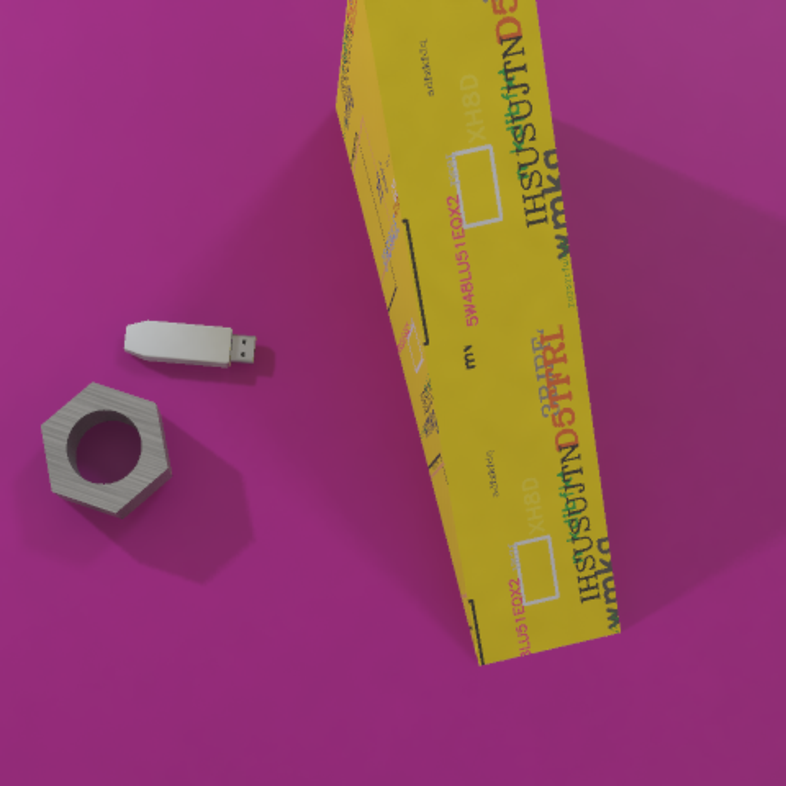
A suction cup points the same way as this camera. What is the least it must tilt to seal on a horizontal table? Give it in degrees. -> 13
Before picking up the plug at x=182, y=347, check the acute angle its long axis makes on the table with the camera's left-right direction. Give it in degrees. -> 4
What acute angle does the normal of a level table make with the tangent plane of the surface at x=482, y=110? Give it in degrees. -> 61
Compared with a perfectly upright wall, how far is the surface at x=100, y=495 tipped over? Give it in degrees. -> 89
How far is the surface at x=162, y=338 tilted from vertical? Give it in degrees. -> 90
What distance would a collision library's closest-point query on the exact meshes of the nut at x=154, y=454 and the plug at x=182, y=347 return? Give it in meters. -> 0.013
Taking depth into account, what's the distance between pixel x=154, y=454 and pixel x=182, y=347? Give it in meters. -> 0.035
